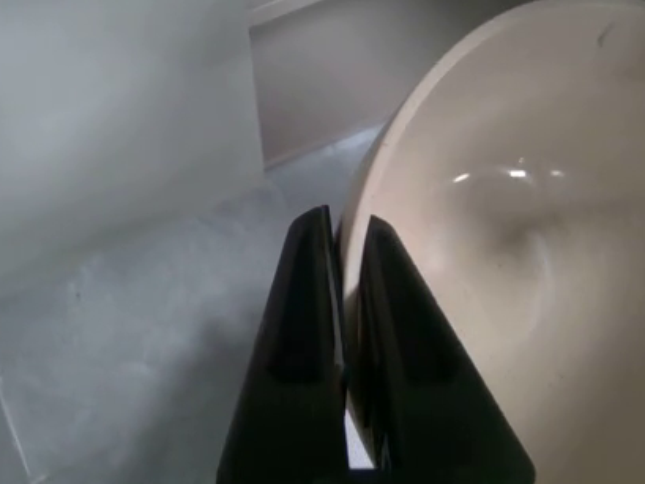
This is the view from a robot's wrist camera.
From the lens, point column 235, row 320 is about 0.68m away.
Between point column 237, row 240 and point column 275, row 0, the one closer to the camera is point column 275, row 0.
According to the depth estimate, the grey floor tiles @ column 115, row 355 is 0.65m from the camera.
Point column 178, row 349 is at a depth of 0.66m.
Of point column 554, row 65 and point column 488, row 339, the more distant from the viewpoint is point column 488, row 339.
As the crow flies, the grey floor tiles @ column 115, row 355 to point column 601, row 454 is 0.61m.
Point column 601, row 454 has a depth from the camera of 0.15m.
